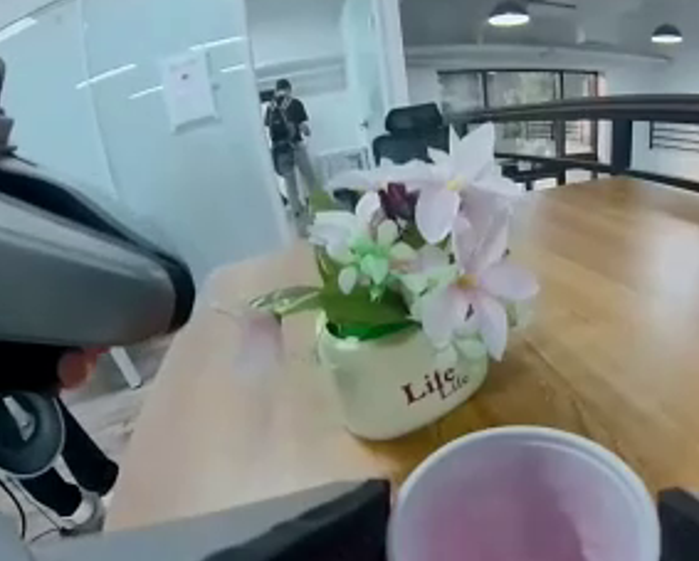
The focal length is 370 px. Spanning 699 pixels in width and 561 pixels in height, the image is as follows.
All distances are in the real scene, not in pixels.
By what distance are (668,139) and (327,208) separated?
7.30 meters

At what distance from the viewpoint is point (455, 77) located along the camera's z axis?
5.32 metres

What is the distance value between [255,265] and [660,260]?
66.2 cm

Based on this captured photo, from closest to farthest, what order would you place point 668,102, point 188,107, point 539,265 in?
point 539,265
point 668,102
point 188,107

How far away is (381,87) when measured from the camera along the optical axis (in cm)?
281.9

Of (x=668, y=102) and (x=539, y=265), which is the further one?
(x=668, y=102)

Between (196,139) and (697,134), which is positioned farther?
(697,134)

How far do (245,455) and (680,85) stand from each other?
7.10 m

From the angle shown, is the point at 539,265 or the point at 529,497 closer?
the point at 529,497

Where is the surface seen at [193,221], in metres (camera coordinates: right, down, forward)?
(-1.198, -0.445, 3.035)

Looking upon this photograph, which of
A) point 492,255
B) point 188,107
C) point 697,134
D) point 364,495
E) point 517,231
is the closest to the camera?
point 364,495

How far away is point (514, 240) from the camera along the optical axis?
53.7cm

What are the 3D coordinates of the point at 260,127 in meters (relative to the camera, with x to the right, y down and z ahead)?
(-0.699, -1.112, 2.872)

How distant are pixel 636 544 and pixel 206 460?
1.023 ft

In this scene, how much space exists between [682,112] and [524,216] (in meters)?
0.54

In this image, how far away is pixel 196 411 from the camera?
0.37m

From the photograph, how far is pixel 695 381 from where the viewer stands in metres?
0.19

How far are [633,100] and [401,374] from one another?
109.0 cm

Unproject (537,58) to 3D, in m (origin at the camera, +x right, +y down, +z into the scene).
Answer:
(2.579, -3.548, 4.853)

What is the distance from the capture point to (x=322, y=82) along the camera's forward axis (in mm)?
4353

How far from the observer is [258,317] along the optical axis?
235 millimetres

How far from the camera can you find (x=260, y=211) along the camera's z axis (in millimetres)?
3105

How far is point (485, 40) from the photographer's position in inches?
184.05
